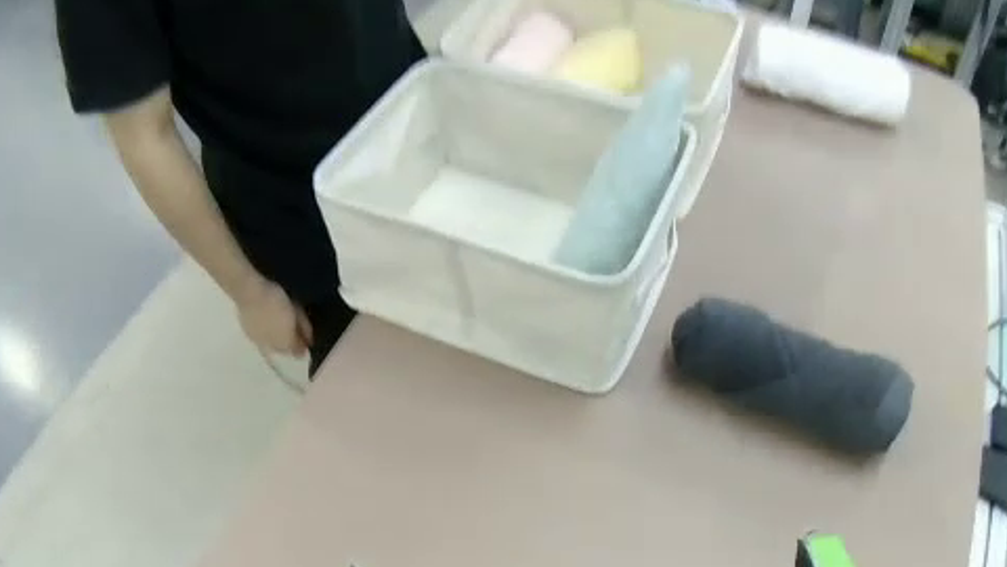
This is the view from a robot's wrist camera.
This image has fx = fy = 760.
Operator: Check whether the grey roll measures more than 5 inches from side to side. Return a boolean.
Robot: False
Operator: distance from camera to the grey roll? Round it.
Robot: Approx. 23 inches.
